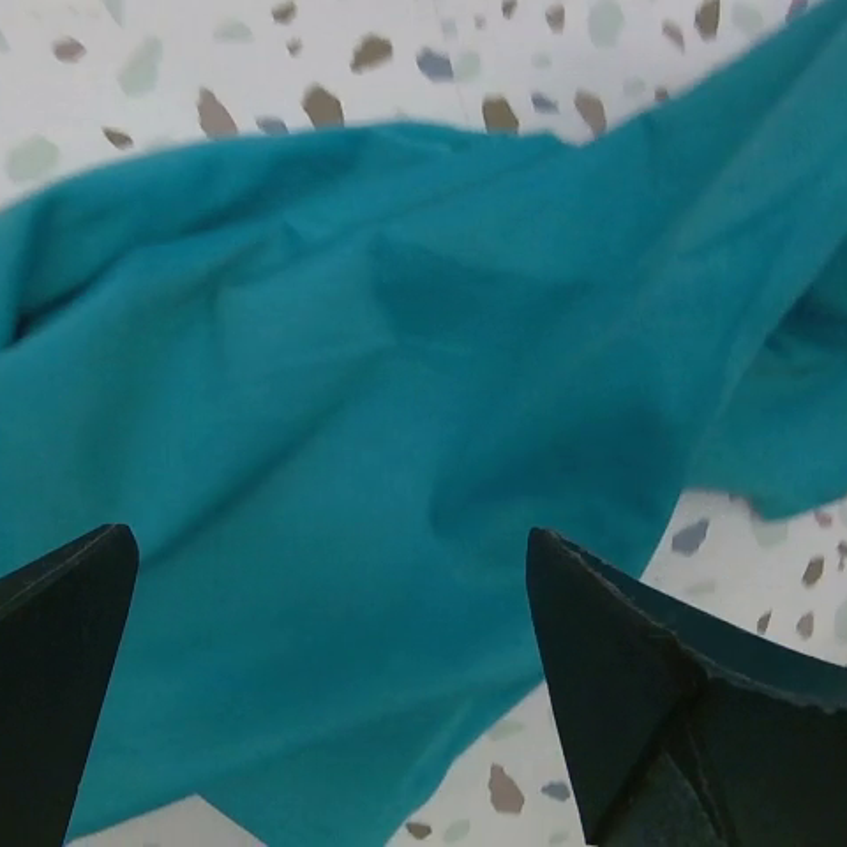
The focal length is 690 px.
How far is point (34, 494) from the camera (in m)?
0.201
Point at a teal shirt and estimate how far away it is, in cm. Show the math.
Position in the image: (341, 360)
Edges: (309, 134), (451, 757)
Apparent span = sqrt((451 - 309)**2 + (757 - 134)**2) = 639 px
Actual span ~ 22.8 cm
Distance = focal length * actual span / apparent span = 690 * 22.8 / 639 = 24.6 cm
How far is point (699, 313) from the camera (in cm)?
20.0
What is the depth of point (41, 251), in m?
0.203
